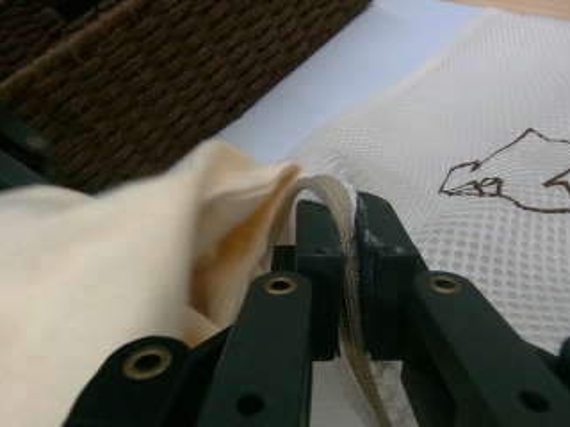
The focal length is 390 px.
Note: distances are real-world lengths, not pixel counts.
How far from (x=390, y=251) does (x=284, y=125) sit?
261 mm

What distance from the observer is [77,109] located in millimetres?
281

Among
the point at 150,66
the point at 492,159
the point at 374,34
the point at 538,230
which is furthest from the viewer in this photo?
the point at 374,34

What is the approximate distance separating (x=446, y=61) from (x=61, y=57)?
27.5 cm

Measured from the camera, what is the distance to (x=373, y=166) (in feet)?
0.86

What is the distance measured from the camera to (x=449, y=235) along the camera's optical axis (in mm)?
209

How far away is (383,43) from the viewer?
0.34 metres

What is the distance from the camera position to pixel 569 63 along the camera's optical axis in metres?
0.25

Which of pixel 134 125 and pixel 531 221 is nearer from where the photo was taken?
pixel 531 221

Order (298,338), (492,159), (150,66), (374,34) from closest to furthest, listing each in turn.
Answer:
(298,338) < (492,159) < (150,66) < (374,34)

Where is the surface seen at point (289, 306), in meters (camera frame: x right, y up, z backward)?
(0.001, -0.016, -0.066)

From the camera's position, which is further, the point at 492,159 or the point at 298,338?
the point at 492,159

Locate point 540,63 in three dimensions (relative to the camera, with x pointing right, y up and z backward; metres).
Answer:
(0.182, 0.107, -0.259)

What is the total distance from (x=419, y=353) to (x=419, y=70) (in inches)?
11.20

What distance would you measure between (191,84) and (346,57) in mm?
140

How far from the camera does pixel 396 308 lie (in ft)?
0.26

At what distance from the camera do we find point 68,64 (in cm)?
26.4

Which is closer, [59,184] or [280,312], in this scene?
[280,312]

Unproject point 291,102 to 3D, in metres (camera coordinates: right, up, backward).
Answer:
(0.006, 0.098, -0.340)

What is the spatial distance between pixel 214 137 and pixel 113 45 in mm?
106

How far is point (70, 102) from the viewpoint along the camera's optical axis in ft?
0.91

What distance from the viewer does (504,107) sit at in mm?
249

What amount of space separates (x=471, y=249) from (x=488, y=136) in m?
0.09
